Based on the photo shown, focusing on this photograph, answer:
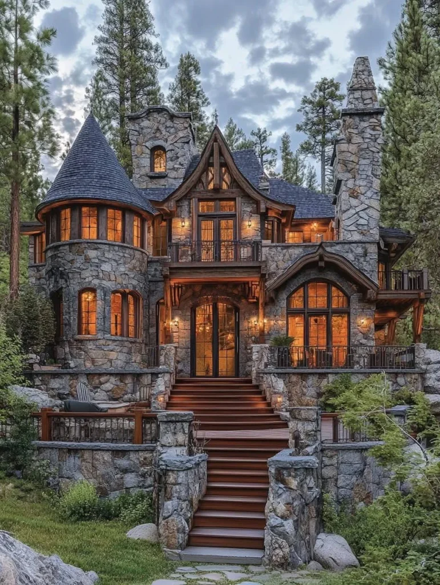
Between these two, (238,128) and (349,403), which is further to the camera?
(238,128)

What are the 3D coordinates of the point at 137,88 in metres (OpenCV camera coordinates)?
(-5.10, -12.55, 35.41)

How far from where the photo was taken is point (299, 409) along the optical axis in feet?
34.8

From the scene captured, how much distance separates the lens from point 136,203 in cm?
2047

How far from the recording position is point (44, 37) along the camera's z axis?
21.5m

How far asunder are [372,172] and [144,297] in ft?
31.7

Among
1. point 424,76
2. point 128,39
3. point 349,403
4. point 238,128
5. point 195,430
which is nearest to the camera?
point 349,403

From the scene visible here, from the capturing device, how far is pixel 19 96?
20734 millimetres

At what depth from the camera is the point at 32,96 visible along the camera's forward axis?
21.2 meters

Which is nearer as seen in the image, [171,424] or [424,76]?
[171,424]

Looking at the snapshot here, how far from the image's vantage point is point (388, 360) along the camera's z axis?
18.2m

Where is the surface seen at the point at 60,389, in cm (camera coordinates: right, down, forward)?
(-462, 281, 1667)

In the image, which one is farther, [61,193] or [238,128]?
[238,128]

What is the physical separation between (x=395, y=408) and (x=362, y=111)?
13.8 m

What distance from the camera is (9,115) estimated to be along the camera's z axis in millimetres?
21391

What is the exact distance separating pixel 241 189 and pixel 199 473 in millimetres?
13110

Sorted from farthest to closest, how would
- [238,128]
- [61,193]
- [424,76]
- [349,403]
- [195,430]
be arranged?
[238,128], [424,76], [61,193], [195,430], [349,403]

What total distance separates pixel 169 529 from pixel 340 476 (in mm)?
3826

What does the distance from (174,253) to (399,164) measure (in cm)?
1399

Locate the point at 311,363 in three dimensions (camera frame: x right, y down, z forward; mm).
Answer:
(2973, 2295, 18688)

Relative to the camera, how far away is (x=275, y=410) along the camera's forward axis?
1525cm

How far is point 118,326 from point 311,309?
22.3 feet

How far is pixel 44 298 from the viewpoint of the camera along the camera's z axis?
19.8m
